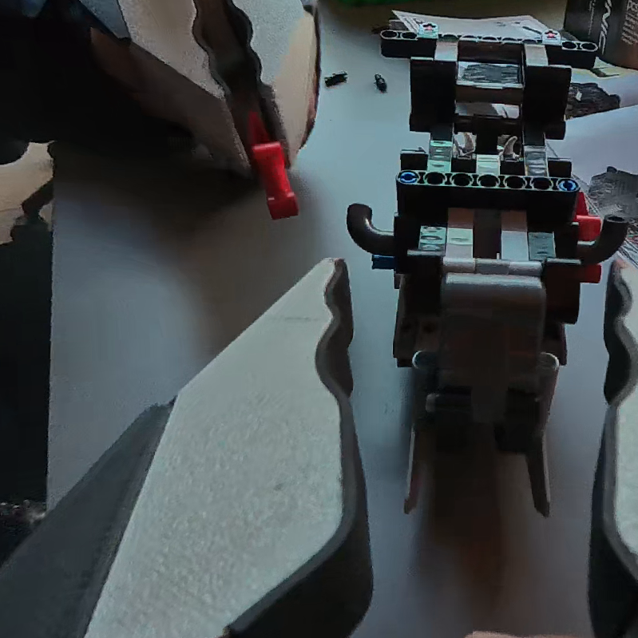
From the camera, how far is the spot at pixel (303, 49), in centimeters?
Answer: That's 23.4 cm.
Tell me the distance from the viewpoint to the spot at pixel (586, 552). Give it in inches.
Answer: It's about 7.0 in away.
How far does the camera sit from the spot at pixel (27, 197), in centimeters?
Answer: Its depth is about 161.2 cm.
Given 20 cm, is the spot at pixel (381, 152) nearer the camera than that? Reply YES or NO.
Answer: NO
